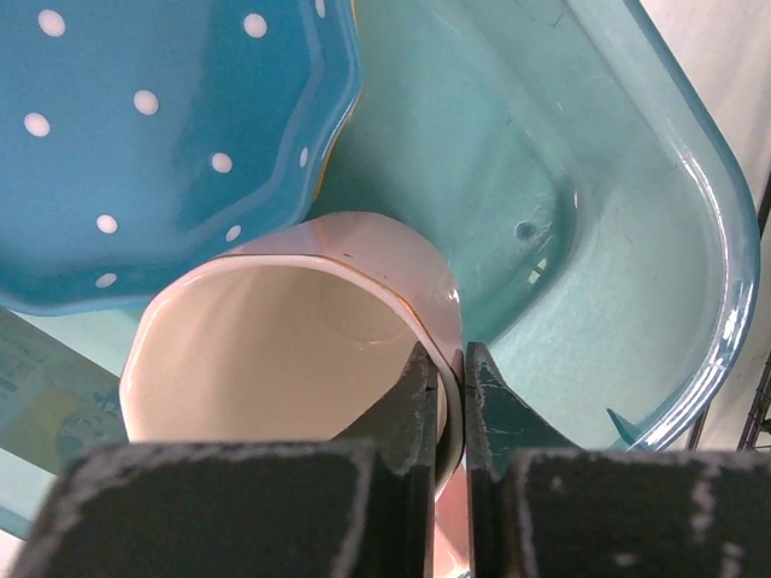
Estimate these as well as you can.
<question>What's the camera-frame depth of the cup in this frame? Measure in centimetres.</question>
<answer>17.4 centimeters</answer>
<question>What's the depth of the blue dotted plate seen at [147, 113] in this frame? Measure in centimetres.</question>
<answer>17.4 centimeters</answer>
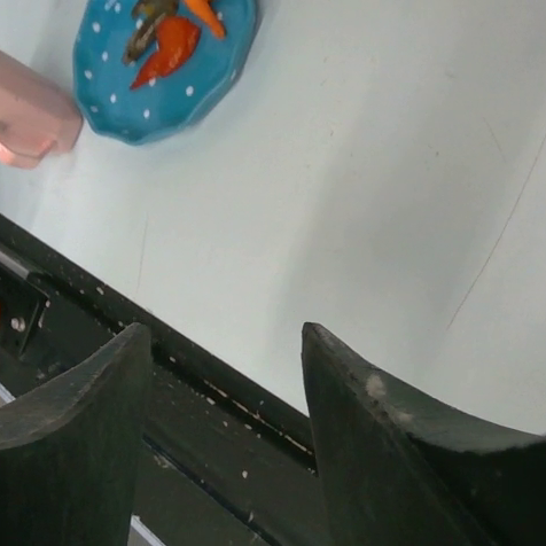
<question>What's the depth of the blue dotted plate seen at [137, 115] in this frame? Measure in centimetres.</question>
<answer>44.0 centimeters</answer>
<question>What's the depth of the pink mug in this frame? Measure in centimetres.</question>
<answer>40.6 centimeters</answer>
